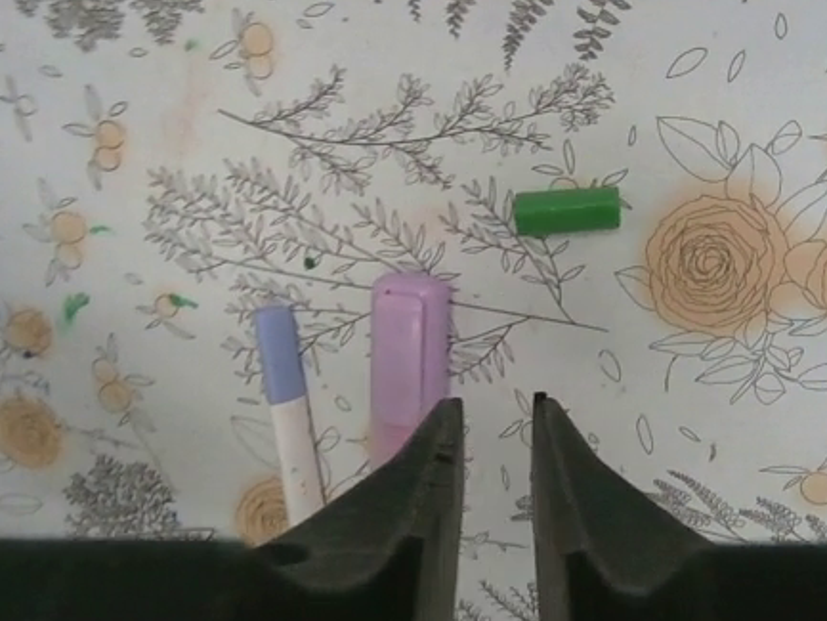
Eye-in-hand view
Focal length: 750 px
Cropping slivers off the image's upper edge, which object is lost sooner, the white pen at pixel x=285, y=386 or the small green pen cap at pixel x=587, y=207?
The small green pen cap.
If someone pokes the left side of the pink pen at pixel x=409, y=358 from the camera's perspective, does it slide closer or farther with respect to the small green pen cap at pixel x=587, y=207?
Closer.
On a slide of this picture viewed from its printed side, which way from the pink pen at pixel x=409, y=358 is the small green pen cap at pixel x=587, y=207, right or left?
Right.
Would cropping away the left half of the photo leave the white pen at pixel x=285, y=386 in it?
No.
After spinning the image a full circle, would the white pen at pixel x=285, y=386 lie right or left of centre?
Left.
